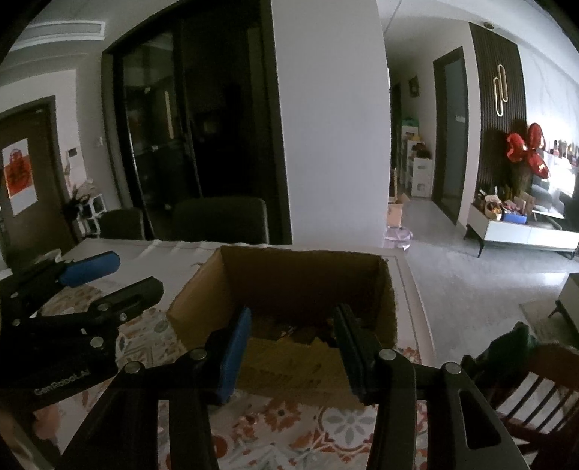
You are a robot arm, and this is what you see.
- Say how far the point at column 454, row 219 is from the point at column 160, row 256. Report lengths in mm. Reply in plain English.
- The straight-line distance between the point at column 454, row 219 and the point at column 160, row 256 is 2895 mm.
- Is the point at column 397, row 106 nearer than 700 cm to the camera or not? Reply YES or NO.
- YES
